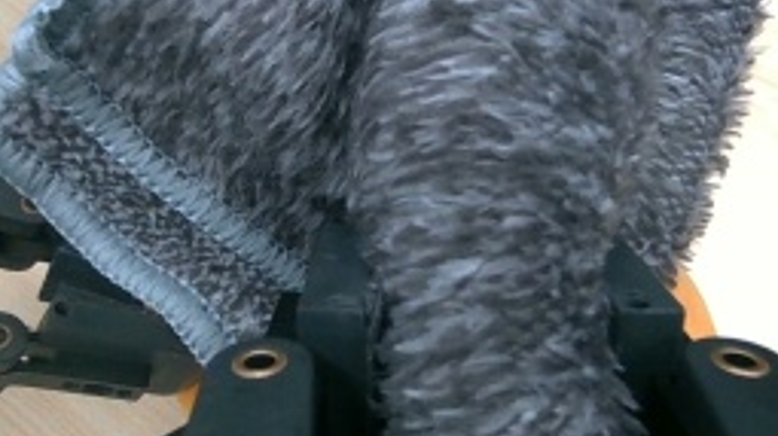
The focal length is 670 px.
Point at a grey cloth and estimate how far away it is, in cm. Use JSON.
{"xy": [486, 77], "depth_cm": 8.0}
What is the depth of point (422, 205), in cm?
7.9
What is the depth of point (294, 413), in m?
0.063
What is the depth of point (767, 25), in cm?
31.1
